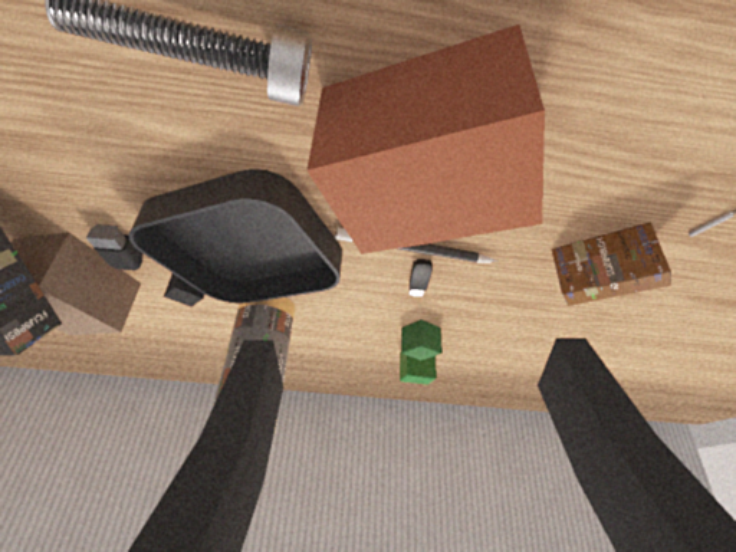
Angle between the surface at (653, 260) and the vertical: 0°
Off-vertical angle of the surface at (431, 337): 0°
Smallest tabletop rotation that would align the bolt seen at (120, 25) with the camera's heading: 79°
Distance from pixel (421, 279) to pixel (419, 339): 10 cm
